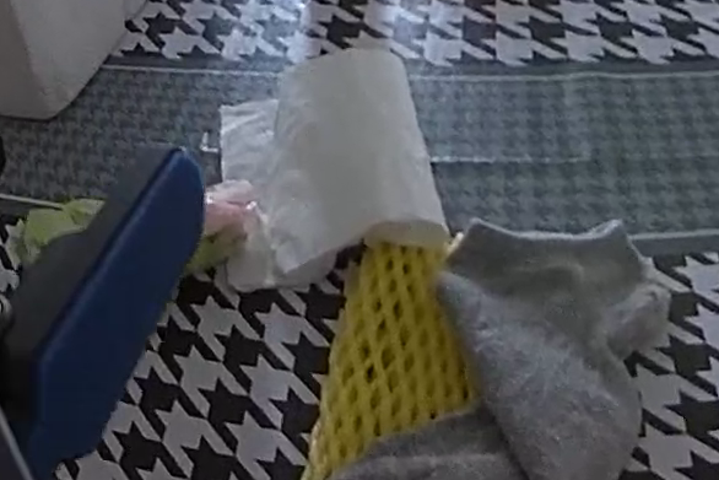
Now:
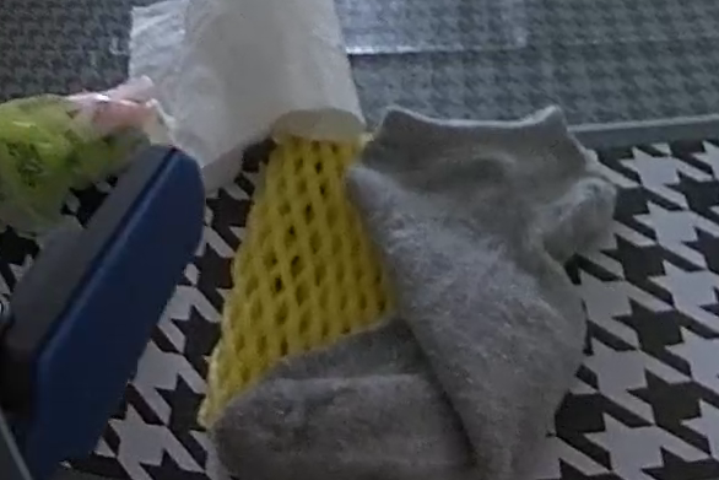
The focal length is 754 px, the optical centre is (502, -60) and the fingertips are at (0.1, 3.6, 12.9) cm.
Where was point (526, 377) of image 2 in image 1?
[590, 456]
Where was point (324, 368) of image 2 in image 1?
[417, 447]
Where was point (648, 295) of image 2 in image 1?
[695, 387]
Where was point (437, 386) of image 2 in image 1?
[516, 463]
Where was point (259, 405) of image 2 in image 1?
[366, 479]
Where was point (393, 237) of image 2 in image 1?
[479, 337]
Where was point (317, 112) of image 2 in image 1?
[407, 222]
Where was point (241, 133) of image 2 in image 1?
[336, 238]
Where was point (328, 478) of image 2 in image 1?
out of view
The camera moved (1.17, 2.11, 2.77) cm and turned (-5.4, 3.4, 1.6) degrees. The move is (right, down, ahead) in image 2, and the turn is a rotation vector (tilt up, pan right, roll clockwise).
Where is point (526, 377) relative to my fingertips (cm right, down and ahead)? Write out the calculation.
Match in image 1: (590, 456)
Lens distortion: too large to triangulate
Depth ≈ 15.3 cm
Right of the camera ≈ 0.5 cm
Down from the camera ≈ 10.1 cm
From the fingertips = (right, down, depth) - fingertips = (0.5, 10.1, 15.3) - (0.1, 3.6, 12.9) = (0.4, 6.5, 2.4) cm
Between the fingers? no
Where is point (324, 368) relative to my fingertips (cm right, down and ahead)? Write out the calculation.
Match in image 1: (417, 447)
Lens distortion: too large to triangulate
Depth ≈ 15.4 cm
Right of the camera ≈ -4.2 cm
Down from the camera ≈ 10.1 cm
From the fingertips = (right, down, depth) - fingertips = (-4.2, 10.1, 15.4) - (0.1, 3.6, 12.9) = (-4.3, 6.5, 2.5) cm
Between the fingers? no
